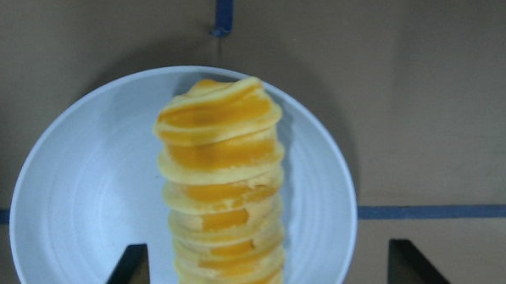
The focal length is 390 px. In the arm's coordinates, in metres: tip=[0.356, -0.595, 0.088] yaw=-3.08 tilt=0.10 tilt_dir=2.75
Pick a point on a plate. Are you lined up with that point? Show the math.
Plate: pixel (86, 197)
Going straight down, the gripper lands at: (252, 208)
Offset right in the image ≈ -0.096 m
Offset up in the image ≈ -0.007 m, ignoring height (the point only appears above the landing spot because of the viewpoint)
Image right, in the arm's axes = (cos(yaw), sin(yaw)) = (cos(-3.08), sin(-3.08)) = (-0.998, -0.062)
Image up, in the arm's axes = (-sin(yaw), cos(yaw)) = (0.062, -0.998)
Move = offset right * image right + offset up * image up = -0.096 * (-0.998, -0.062) + (-0.007) * (0.062, -0.998) = (0.095, 0.013) m
Target = tip + move = (0.356, -0.595) + (0.095, 0.013) = (0.451, -0.582) m
Distance to move = sqrt(0.095^2 + 0.013^2) = 0.096 m
Lined up (within 0.02 m)? 0.096 >= 0.02, so no
